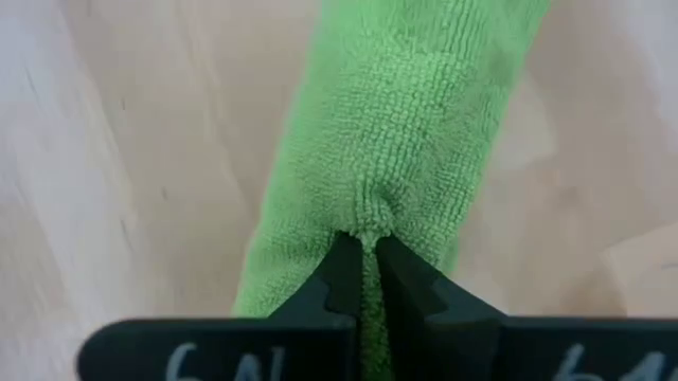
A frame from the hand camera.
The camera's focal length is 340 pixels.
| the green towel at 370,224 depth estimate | 0.103 m. |
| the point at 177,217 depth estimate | 0.160 m. |
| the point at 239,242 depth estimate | 0.159 m. |
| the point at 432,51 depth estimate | 0.115 m. |
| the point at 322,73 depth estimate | 0.124 m. |
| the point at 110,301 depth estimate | 0.160 m. |
